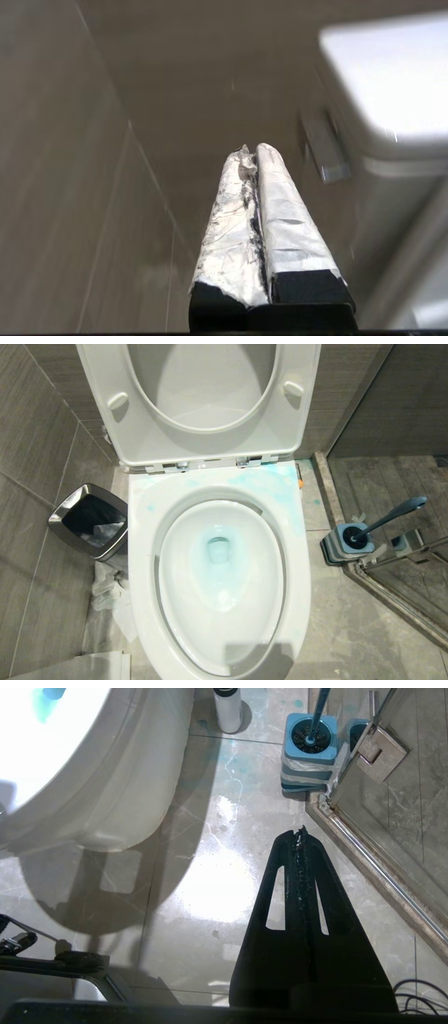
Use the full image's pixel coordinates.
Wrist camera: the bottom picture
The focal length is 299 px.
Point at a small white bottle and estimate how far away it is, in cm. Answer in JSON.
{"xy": [228, 708], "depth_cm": 67.6}
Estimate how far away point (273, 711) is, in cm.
80.0
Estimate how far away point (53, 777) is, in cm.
28.6
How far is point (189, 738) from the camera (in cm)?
76.2
